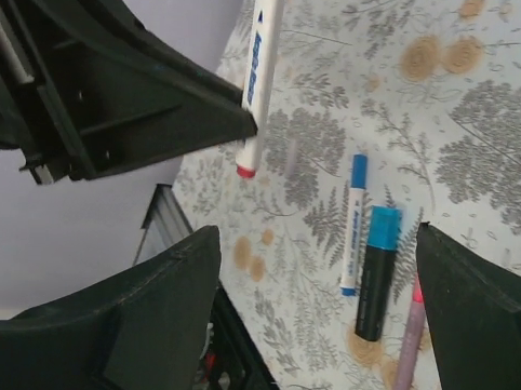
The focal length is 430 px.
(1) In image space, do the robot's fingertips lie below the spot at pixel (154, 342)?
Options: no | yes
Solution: no
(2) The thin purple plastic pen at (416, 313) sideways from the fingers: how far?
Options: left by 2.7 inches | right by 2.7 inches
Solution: right by 2.7 inches
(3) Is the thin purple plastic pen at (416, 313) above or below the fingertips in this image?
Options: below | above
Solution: below
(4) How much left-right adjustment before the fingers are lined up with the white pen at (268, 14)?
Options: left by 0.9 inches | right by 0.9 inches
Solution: left by 0.9 inches
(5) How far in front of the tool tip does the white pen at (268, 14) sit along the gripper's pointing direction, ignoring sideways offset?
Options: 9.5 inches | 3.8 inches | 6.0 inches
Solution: 3.8 inches
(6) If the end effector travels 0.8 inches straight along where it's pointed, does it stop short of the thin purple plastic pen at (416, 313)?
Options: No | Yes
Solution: Yes
